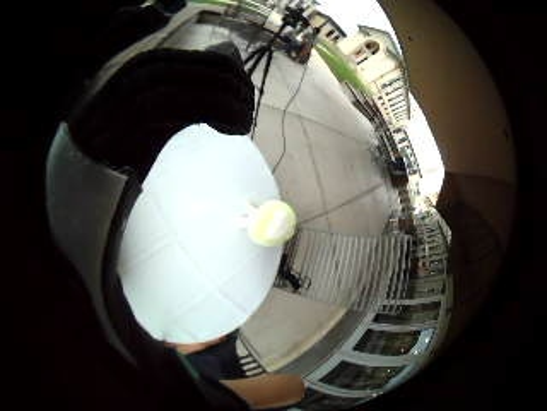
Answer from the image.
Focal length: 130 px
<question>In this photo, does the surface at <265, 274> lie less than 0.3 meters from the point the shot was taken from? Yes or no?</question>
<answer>no</answer>
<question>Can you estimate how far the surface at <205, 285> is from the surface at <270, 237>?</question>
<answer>Between the surface at <270, 237> and the surface at <205, 285>, the distance is 0.219 meters.</answer>
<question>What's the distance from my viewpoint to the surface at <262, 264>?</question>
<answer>From where the picture was taken, the surface at <262, 264> is about 0.364 meters away.</answer>
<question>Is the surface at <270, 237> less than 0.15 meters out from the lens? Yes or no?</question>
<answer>no</answer>
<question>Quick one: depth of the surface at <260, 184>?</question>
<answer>From the lens, the surface at <260, 184> is about 0.401 meters away.</answer>
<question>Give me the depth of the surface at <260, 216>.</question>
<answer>The depth of the surface at <260, 216> is 0.323 meters.</answer>
